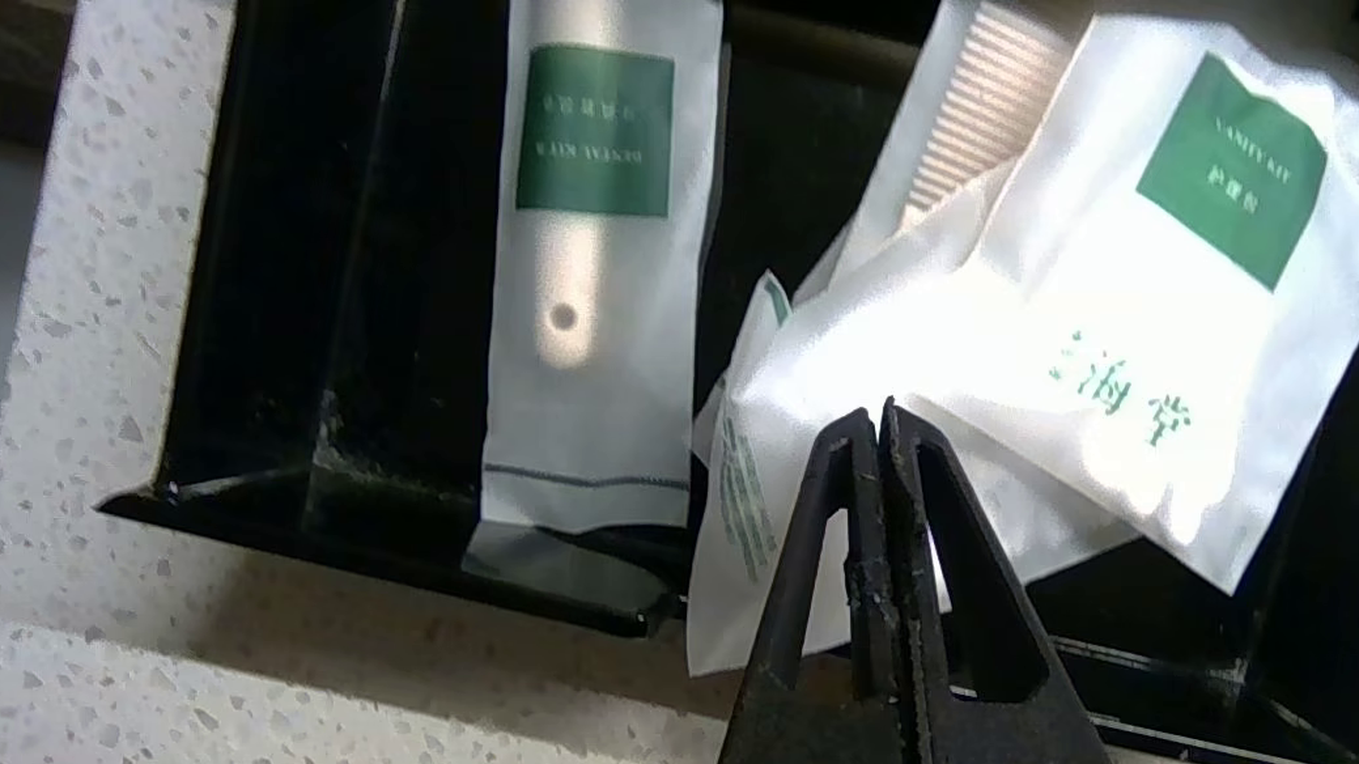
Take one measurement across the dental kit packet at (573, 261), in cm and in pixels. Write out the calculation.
True size ~ 3.6 cm
Opposite edges: (497, 257), (697, 269)
Size in the image = sqrt((697 - 497)**2 + (269 - 257)**2) = 200 px
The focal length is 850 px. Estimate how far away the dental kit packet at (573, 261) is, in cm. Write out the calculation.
Distance from the camera = focal length * true size / size in the image = 850 * 3.6 / 200 = 15.3 cm
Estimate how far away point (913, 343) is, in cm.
14.1
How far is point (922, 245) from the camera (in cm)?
14.5
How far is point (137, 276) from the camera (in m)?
0.173
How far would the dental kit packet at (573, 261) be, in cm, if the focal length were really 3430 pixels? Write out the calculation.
Distance from the camera = focal length * true size / size in the image = 3430 * 3.6 / 200 = 61.7 cm
